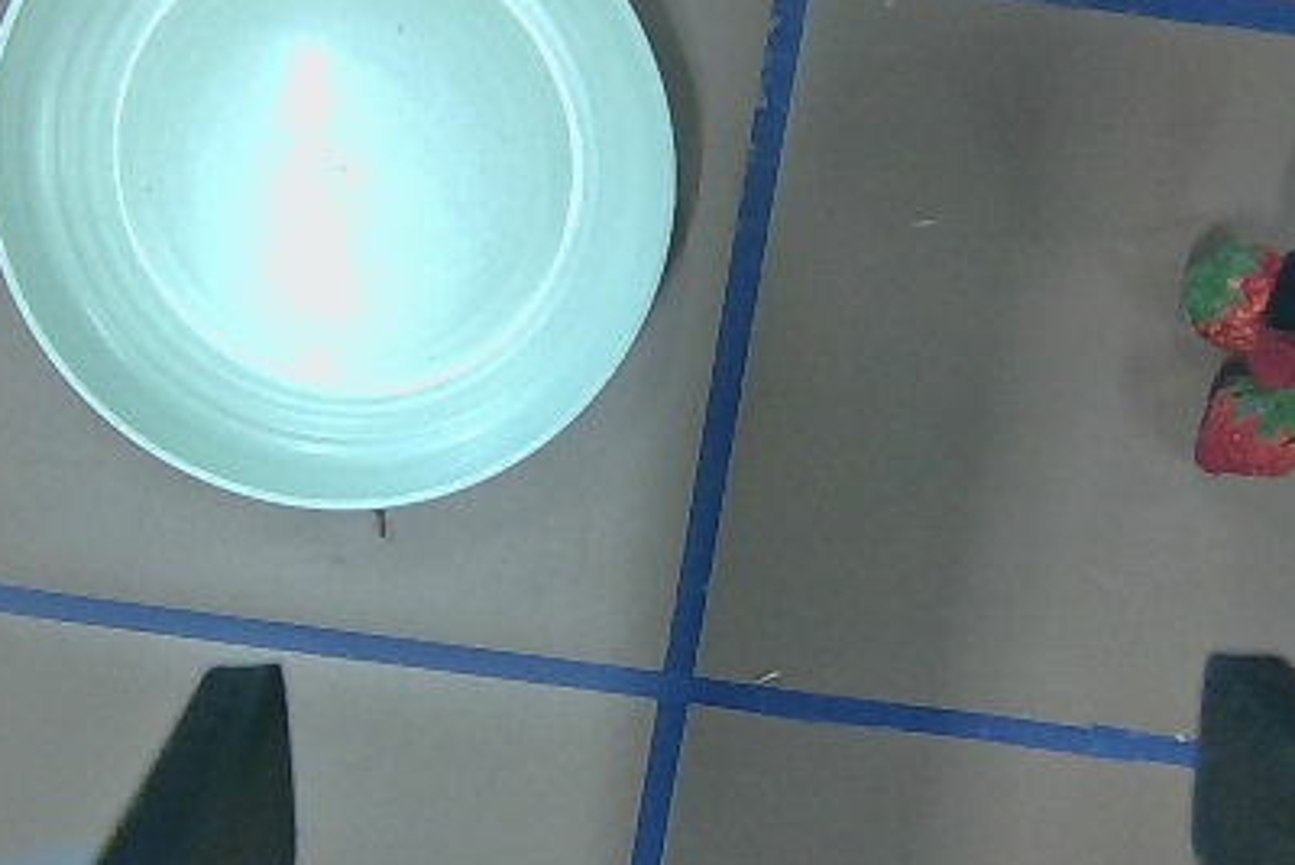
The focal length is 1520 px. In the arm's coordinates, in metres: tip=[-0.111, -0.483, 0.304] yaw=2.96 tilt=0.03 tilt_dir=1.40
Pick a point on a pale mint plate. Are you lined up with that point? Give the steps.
Pale mint plate: at (328, 166)
Spot straight below the gripper: (691, 217)
Error right in the image ~ -0.106 m
Error up in the image ~ 0.018 m
Image right, in the arm's axes = (cos(yaw), sin(yaw)) = (cos(2.96), sin(2.96)) = (-0.984, 0.181)
Image up, in the arm's axes = (-sin(yaw), cos(yaw)) = (-0.181, -0.984)
Move = error right * image right + error up * image up = -0.106 * (-0.984, 0.181) + 0.018 * (-0.181, -0.984) = (0.101, -0.037) m
New position = tip + move = (-0.111, -0.483) + (0.101, -0.037) = (-0.010, -0.520) m
Length of the move = sqrt(0.101**2 + (-0.037)**2) = 0.108 m
Lined up (within 0.02 m)? 0.108 >= 0.02, so no
